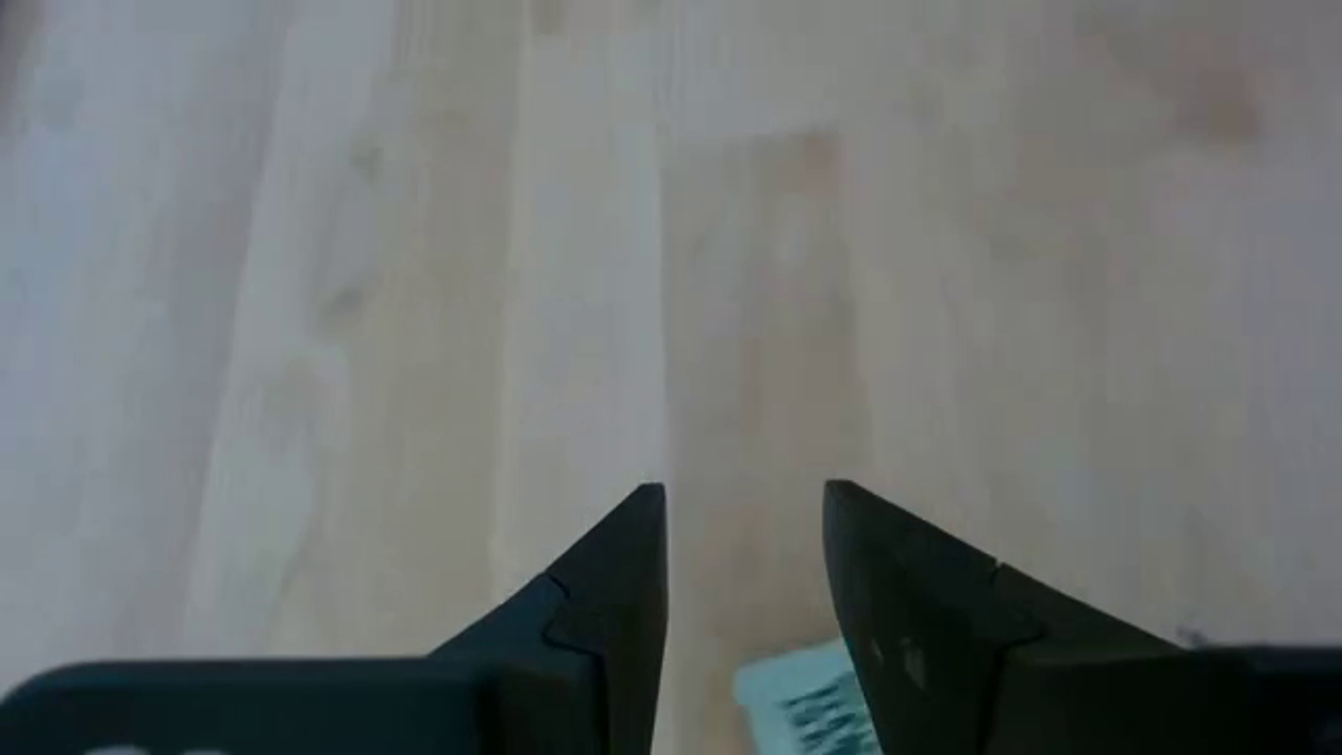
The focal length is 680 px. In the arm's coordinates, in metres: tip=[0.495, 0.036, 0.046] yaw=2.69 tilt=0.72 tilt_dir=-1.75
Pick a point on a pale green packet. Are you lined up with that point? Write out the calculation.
Pale green packet: pixel (799, 691)
Going straight down, the gripper lands at: (772, 540)
Error right in the image ≈ 0.004 m
Error up in the image ≈ -0.031 m
Image right, in the arm's axes = (cos(yaw), sin(yaw)) = (cos(2.69), sin(2.69)) = (-0.900, 0.436)
Image up, in the arm's axes = (-sin(yaw), cos(yaw)) = (-0.436, -0.900)
Move = error right × image right + error up × image up = 0.004 × (-0.900, 0.436) + (-0.031) × (-0.436, -0.900) = (0.010, 0.030) m
Goal = tip + move = (0.495, 0.036) + (0.010, 0.030) = (0.505, 0.066) m
Distance to move = √(0.010² + 0.030²) = 0.032 m
Lined up (within 0.02 m)? 0.032 ≥ 0.02, so no
